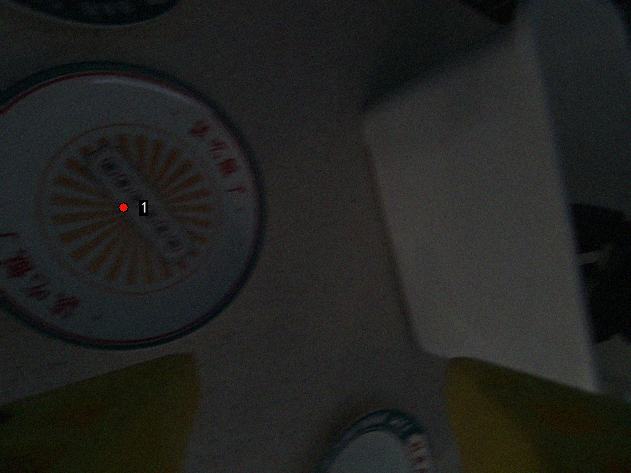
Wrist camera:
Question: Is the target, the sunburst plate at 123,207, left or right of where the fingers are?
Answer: left

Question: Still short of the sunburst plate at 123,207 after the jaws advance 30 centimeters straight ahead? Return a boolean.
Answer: False

